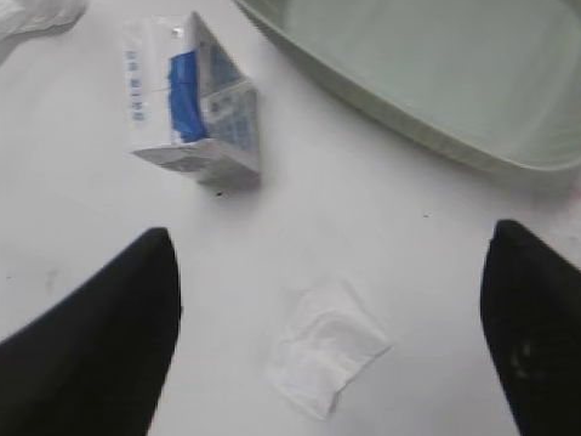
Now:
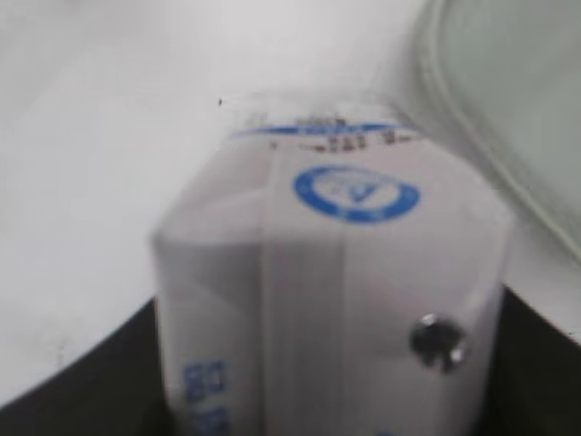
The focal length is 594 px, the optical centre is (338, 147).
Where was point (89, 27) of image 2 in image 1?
[69, 55]
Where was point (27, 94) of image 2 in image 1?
[31, 101]
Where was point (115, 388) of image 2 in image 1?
on the gripper
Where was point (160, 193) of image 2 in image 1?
[113, 152]
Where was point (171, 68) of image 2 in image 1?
[119, 72]
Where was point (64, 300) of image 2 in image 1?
[48, 238]
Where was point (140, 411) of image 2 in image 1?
on the gripper
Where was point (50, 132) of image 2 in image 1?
[44, 123]
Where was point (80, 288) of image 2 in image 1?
[59, 228]
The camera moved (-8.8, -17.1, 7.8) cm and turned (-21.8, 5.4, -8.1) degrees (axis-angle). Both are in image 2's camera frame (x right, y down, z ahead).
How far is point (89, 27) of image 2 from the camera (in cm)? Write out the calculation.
Same point in image 1: (69, 55)
Lens distortion: small
Without the rotation = (69, 55) rotated by (21.8, -5.4, 8.1) degrees = (-17, -271)
Shift in y = -271 - 27 = -298 px
Pixels from centre = -271 - 147 = -418 px
Depth = (focal length · move down - pixels from centre · move ahead) / shift = (594 · (-17.1) - (-418) · 7.8) / (-298) = (-10157.4 - (-3260.4)) / (-298) = -6897 / (-298) = 23.1 cm
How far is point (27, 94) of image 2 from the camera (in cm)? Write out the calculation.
Same point in image 1: (31, 101)
Lens distortion: small
Without the rotation = (31, 101) rotated by (21.8, -5.4, 8.1) degrees = (-62, -215)
Shift in y = -215 - 94 = -309 px
Pixels from centre = -215 - 147 = -362 px
Depth = (focal length · move down - pixels from centre · move ahead) / shift = (594 · (-17.1) - (-362) · 7.8) / (-309) = (-10157.4 - (-2823.6)) / (-309) = -7333.8 / (-309) = 23.7 cm
